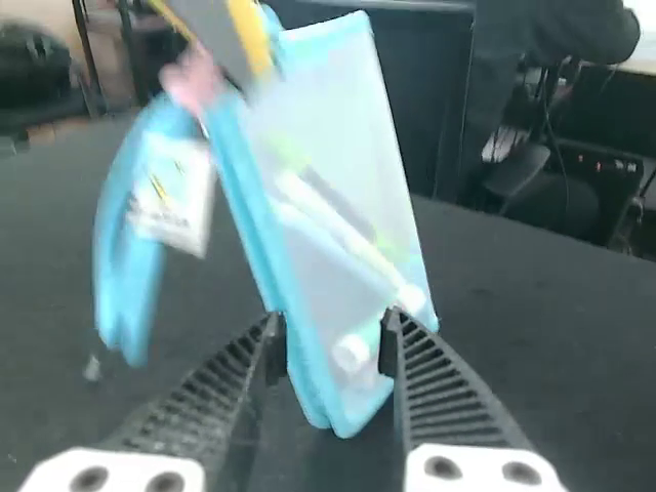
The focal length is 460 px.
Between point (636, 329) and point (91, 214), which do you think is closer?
point (636, 329)

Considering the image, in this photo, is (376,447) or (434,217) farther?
(434,217)

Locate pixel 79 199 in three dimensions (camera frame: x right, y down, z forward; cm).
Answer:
(-24.6, -4.3, 47.2)

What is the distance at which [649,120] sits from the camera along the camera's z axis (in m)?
1.260

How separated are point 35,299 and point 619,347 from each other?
1.375ft

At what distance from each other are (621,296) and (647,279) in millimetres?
36

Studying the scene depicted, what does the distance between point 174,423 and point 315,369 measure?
4.58 inches

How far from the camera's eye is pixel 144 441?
0.083 m

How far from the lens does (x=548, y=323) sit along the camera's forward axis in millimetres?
330

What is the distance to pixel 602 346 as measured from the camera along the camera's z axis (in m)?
0.313

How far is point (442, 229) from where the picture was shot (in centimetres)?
42.2

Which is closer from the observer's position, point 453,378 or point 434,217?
point 453,378

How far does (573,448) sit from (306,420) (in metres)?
0.149

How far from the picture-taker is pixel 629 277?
14.49 inches

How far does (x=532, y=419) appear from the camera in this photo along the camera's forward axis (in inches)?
10.68

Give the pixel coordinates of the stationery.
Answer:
(343,240)

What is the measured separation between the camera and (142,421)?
8.7cm

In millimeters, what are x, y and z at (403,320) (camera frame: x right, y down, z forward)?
(23, 22, 130)
